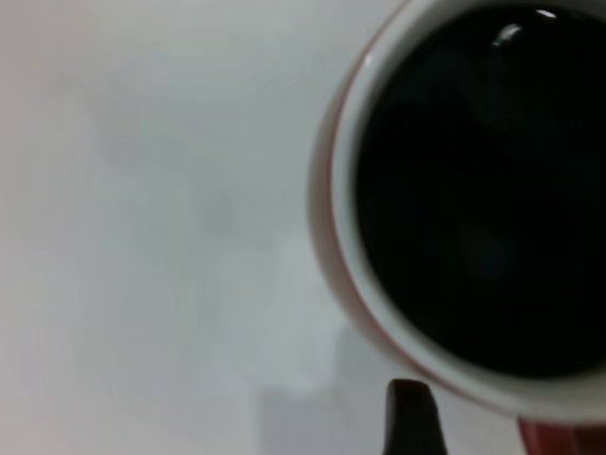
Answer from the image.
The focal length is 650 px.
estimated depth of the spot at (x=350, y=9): 9 inches.
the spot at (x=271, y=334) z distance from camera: 9 inches.
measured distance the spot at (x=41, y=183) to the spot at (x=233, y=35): 3 inches.
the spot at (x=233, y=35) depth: 9 inches.
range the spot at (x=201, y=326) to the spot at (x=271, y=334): 1 inch.
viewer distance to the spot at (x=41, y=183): 9 inches.
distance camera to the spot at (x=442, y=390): 9 inches.
